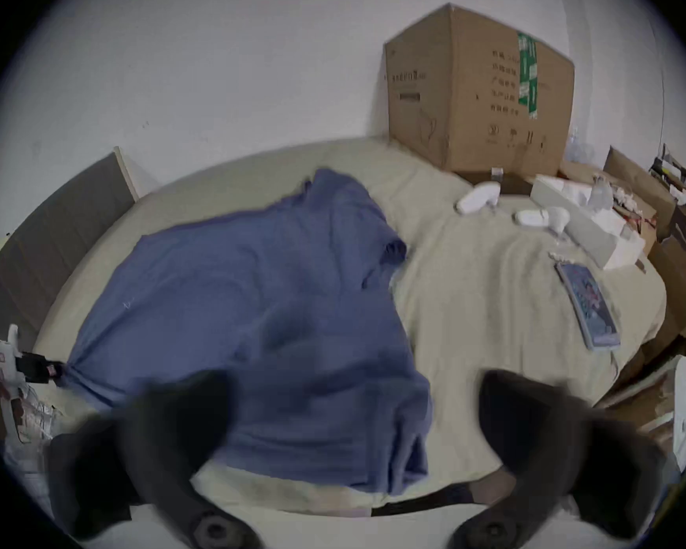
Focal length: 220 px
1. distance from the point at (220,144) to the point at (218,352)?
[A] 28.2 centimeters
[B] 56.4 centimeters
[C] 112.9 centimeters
[C] 112.9 centimeters
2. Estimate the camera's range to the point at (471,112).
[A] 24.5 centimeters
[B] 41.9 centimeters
[B] 41.9 centimeters
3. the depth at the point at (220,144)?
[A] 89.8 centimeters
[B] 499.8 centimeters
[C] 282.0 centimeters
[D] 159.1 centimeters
[A] 89.8 centimeters
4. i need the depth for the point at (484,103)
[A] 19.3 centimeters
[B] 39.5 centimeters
[B] 39.5 centimeters
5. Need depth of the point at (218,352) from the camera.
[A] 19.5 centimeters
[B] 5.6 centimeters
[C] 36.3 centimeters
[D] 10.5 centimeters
[A] 19.5 centimeters
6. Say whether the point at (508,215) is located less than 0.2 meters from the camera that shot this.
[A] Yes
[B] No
[B] No
